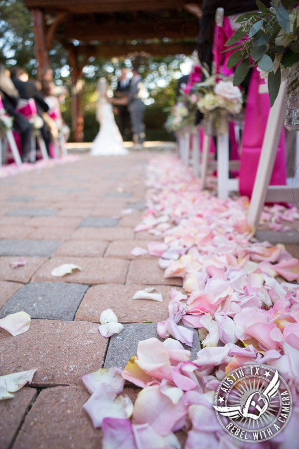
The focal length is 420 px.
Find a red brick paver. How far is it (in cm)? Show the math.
Location: (123, 304)
Edges: (81, 303), (167, 305)
Size in the image = √((167 - 81)² + (305 - 303)²) = 86 px
True size ≈ 17.2 cm
Depth = focal length · true size / size in the image = 420 · 17.2 / 86 = 84.0 cm
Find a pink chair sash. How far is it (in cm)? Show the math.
Location: (256, 139)
Edges: (250, 195), (254, 67)
Size in the image = √((254 - 250)² + (195 - 67)²) = 128 px
True size ≈ 40.8 cm
Depth = focal length · true size / size in the image = 420 · 40.8 / 128 = 133.9 cm
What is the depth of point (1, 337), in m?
0.754
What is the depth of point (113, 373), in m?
0.672
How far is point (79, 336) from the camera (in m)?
0.754
